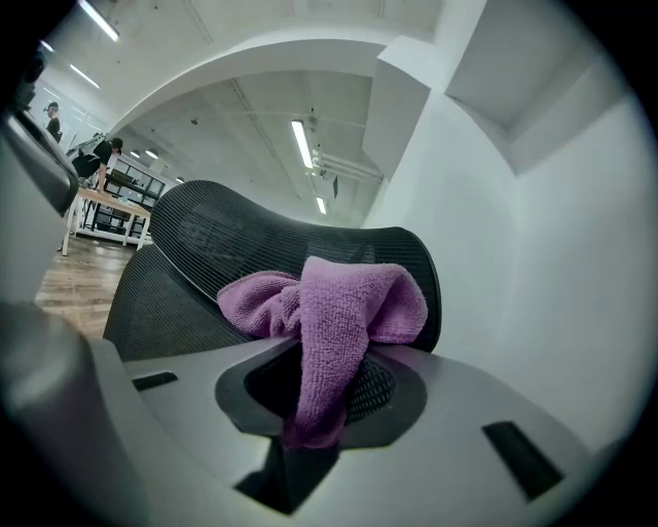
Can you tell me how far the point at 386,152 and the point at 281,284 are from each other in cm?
63.5

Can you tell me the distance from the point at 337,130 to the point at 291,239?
3007 mm

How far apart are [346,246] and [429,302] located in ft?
0.299

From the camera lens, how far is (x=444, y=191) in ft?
0.557

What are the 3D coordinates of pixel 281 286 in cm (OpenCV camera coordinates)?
(-3.3, 2.1, 11.3)

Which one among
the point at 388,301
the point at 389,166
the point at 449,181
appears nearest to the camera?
the point at 388,301

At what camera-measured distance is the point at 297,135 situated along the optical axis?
7.172 feet

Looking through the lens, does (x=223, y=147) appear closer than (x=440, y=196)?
No

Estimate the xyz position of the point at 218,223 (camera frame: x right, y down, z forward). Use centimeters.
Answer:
(-14.8, -4.8, 18.8)

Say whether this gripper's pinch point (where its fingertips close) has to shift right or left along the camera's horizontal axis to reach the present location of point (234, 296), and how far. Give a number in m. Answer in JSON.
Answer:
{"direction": "left", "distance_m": 0.067}

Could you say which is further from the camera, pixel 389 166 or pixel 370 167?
pixel 370 167

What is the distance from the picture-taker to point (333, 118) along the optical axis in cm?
191.5

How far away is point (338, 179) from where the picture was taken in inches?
136.57

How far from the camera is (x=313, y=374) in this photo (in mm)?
60

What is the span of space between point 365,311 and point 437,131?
309 millimetres

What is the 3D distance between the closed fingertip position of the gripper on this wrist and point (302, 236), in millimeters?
111

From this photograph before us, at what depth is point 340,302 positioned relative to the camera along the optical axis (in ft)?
0.225

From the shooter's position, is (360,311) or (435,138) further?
(435,138)

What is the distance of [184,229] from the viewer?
0.587 feet

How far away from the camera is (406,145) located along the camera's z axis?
39.0cm

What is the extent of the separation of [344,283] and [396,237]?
0.084m

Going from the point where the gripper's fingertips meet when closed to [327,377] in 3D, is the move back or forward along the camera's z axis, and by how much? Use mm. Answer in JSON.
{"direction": "back", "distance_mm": 47}

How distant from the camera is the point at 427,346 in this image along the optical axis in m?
0.095

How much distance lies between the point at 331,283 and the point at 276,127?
12.663 feet

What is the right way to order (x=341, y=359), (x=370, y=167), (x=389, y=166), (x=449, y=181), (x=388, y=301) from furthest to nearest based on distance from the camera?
(x=370, y=167), (x=389, y=166), (x=449, y=181), (x=388, y=301), (x=341, y=359)

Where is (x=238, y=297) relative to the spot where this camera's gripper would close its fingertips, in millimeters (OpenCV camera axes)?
(-63, -21, 7)

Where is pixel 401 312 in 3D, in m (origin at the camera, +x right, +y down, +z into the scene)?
(0.045, 0.032, 0.083)
